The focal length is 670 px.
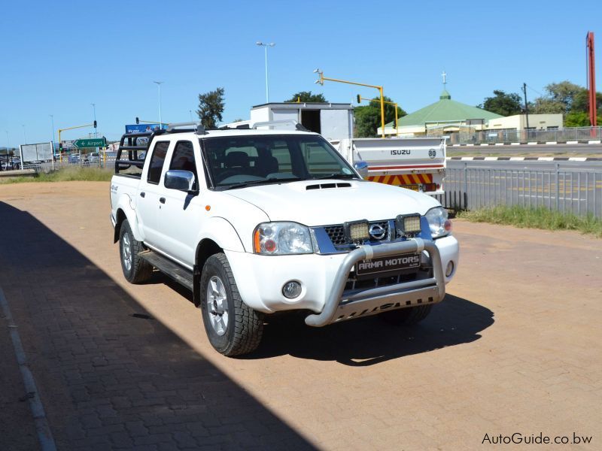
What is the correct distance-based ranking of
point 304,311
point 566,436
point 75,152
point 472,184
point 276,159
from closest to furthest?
point 566,436
point 304,311
point 276,159
point 472,184
point 75,152

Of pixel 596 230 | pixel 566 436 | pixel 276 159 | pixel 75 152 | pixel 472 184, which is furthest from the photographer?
pixel 75 152

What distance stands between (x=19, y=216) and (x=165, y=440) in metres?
14.7

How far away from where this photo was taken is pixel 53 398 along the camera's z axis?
480cm

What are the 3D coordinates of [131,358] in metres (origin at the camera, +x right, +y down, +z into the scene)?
(-1.44, 1.13, 5.66)

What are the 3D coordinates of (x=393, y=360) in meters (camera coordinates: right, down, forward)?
(0.76, 1.12, 5.54)

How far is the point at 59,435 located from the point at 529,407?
306cm

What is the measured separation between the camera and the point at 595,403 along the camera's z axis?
4.52m

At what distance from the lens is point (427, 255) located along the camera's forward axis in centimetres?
543

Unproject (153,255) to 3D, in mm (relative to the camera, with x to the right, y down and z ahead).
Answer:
(-1703, 344, 7730)

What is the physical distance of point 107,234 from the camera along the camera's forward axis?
13.3m

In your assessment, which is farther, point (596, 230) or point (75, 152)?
point (75, 152)

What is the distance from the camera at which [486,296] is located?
7.57 metres

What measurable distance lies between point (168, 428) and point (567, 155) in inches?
1316

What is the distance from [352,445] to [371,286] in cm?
151

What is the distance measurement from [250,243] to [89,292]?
3849 mm

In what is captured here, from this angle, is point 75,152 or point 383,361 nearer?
point 383,361

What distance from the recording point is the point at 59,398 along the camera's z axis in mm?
4785

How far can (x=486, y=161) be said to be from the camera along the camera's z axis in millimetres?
28047

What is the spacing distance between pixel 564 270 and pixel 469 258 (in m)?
1.45

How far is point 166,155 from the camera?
7.26 metres

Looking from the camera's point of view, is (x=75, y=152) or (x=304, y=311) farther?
(x=75, y=152)

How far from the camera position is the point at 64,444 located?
13.4ft
